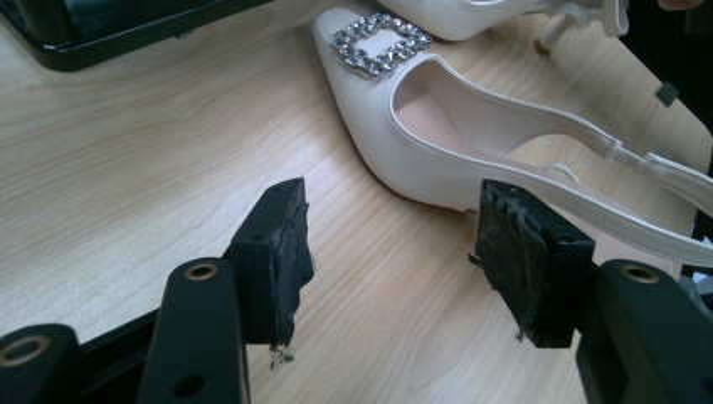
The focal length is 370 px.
Prompt: Which lies at a shorter distance from the camera: the spot at (552,49) or the spot at (357,322)?
Response: spot at (357,322)

Prompt: From this vantage point, how far off is the spot at (142,337)? I need it in cm.
Response: 6.8

Prompt: Tell me: the spot at (691,162) or the spot at (476,330), which is nearer the camera?
Response: spot at (476,330)

Prompt: Need depth of the spot at (520,54) from the camera. I need it in cm.
Response: 33.7

